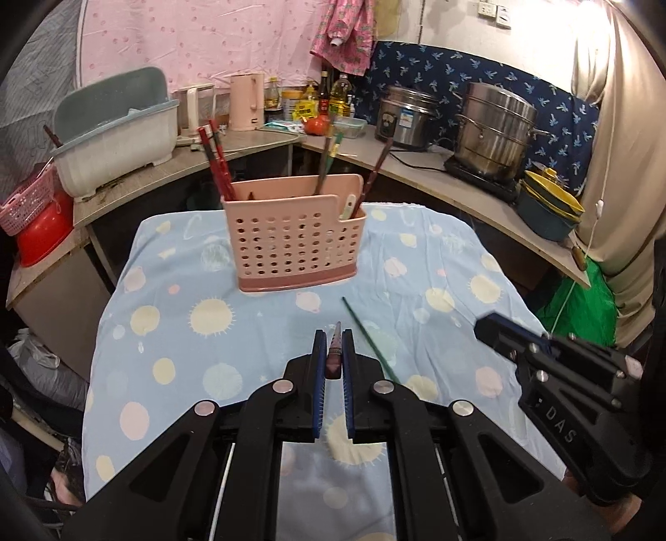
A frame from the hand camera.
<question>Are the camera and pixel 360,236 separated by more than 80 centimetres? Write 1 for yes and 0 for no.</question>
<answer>0</answer>
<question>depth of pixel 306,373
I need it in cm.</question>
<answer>Estimated at 8.9 centimetres.</answer>
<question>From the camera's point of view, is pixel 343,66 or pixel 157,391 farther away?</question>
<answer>My answer is pixel 343,66.</answer>
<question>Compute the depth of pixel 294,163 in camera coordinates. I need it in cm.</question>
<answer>Roughly 102.5 centimetres.</answer>
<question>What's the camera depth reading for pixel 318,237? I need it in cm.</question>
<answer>The camera is 33.2 centimetres from pixel 318,237.</answer>
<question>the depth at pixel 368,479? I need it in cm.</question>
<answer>19.3 centimetres from the camera.</answer>
